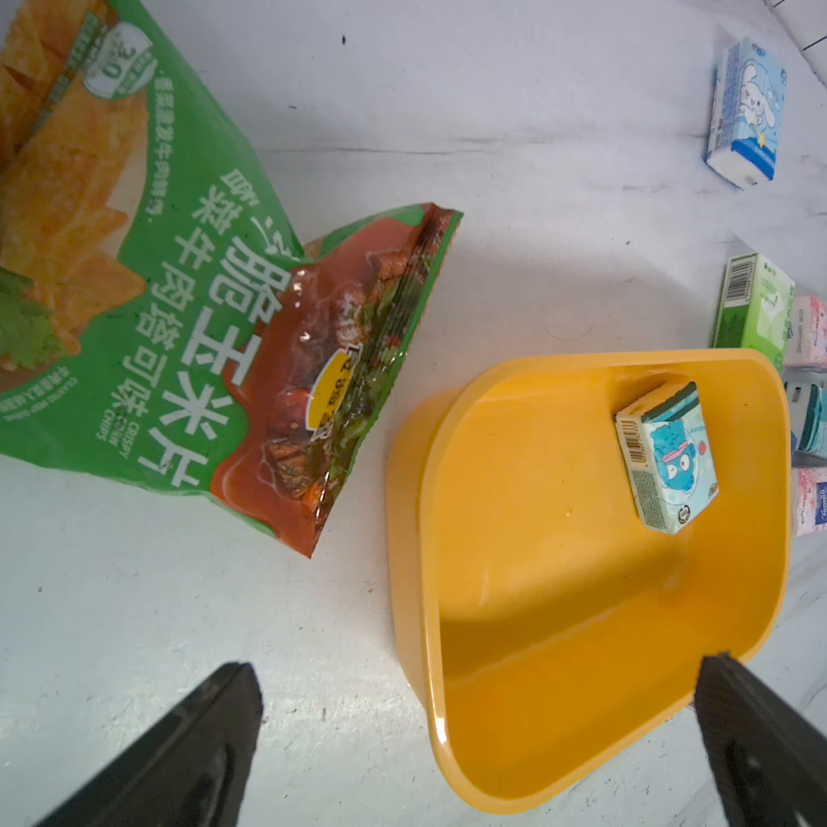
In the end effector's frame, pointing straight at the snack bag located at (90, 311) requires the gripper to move up.
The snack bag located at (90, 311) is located 12.5 centimeters from the end effector's fingertips.
